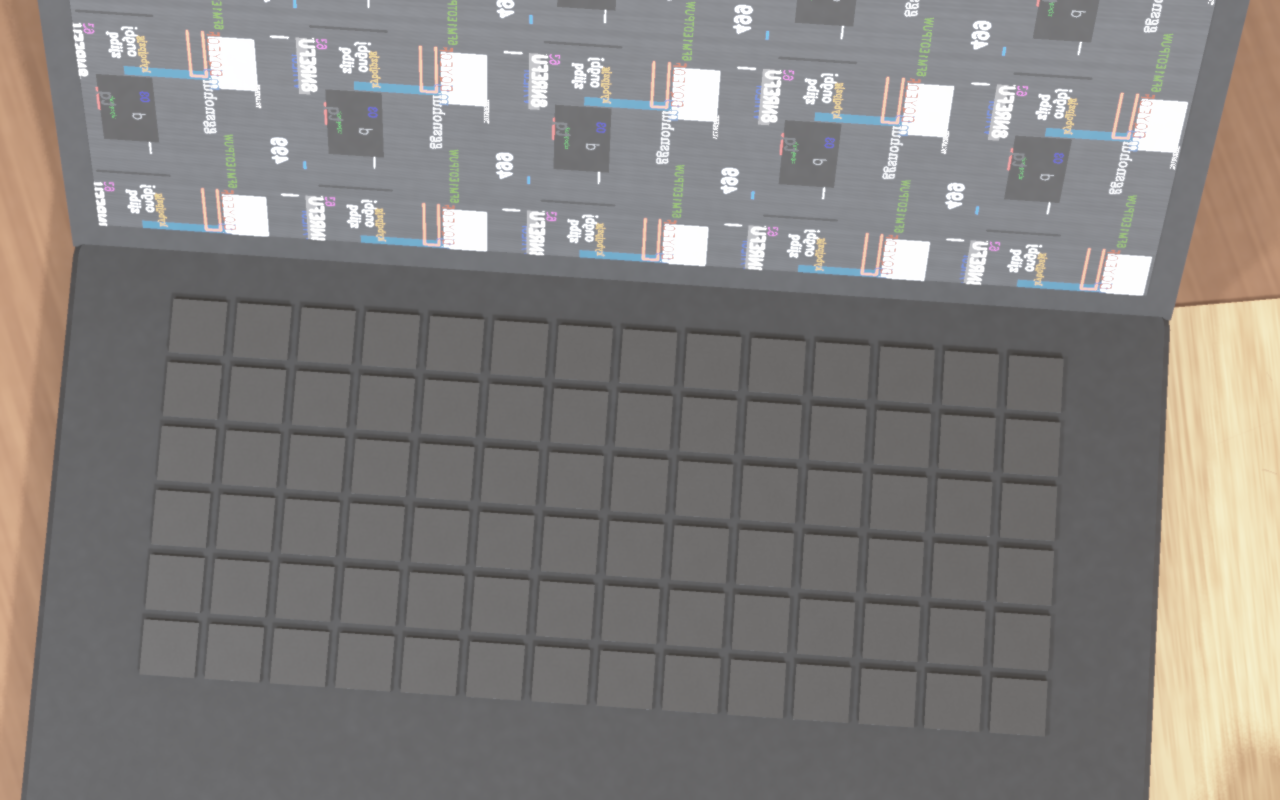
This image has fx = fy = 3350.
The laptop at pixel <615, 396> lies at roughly 98.5 centimetres from the camera.
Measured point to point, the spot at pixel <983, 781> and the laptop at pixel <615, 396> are 15.5 centimetres apart.
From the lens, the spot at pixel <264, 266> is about 99.1 centimetres away.
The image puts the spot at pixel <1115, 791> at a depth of 96.7 centimetres.
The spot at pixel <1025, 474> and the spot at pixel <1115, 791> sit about 9.5 centimetres from each other.
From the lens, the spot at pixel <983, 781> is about 96.8 centimetres away.
